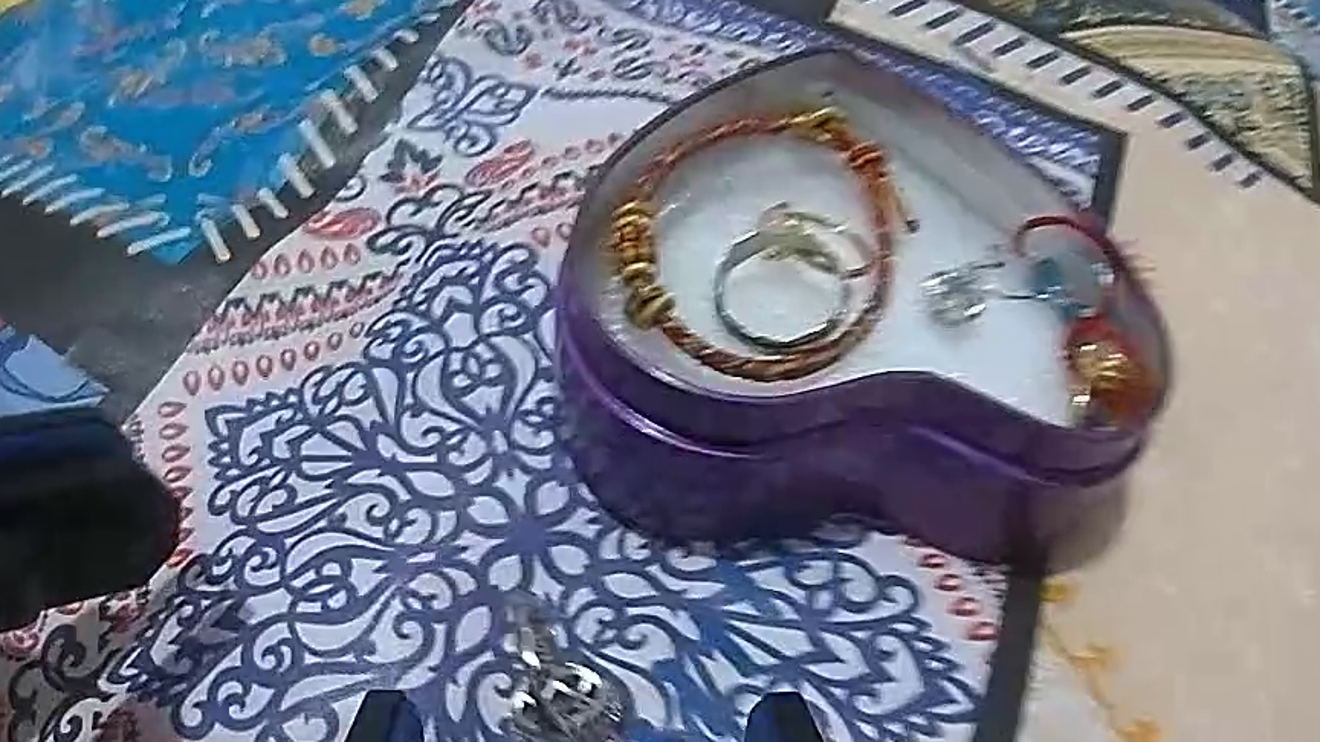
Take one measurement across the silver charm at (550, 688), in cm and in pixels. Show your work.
Actual size ≈ 1.5 cm
Endpoints: (509, 734), (578, 660)
Size in pixels = sqrt((578 - 509)^2 + (734 - 660)^2) = 101 px
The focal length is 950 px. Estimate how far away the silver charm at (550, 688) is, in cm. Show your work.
Depth = focal length * actual size / size in pixels = 950 * 1.5 / 101 = 14.1 cm
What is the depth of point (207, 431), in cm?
17.2
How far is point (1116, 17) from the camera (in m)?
0.224
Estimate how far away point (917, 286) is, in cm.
15.1
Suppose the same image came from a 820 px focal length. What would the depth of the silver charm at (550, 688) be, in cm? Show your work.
Depth = focal length * actual size / size in pixels = 820 * 1.5 / 101 = 12.2 cm
